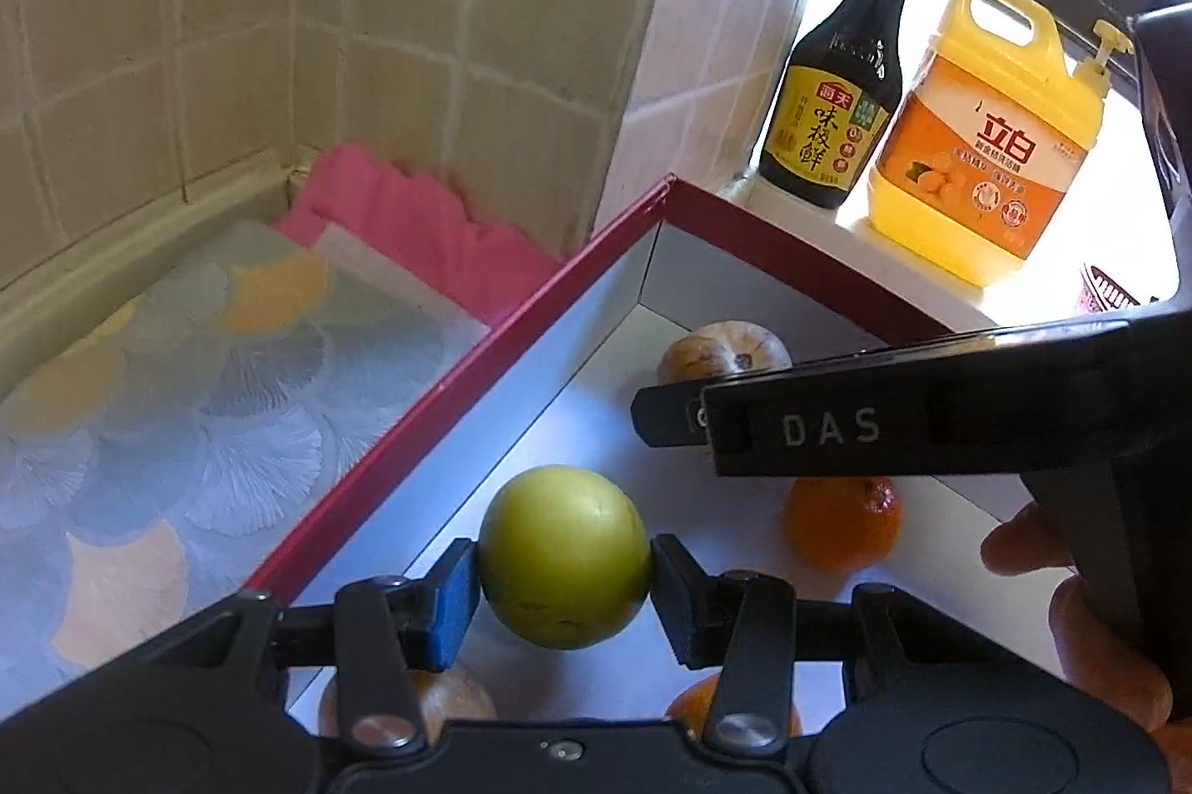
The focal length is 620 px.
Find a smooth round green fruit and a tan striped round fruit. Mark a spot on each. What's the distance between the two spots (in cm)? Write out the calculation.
Smooth round green fruit: at (566, 554), depth ≈ 12.7 cm
Tan striped round fruit: at (719, 348), depth ≈ 18.4 cm
Difference across the image ≈ 6.7 cm
Depth difference = 18.4 - 12.7 = 5.7 cm
Straight-line distance = √(difference across the image² + depth difference²) = √(6.7² + 5.7²) = 8.8 cm
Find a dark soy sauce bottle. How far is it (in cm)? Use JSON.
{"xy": [838, 95], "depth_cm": 35.8}
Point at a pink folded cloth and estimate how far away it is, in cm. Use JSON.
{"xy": [409, 218], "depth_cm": 26.8}
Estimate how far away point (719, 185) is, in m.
0.39
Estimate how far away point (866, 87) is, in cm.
34.7
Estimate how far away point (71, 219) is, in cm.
20.5
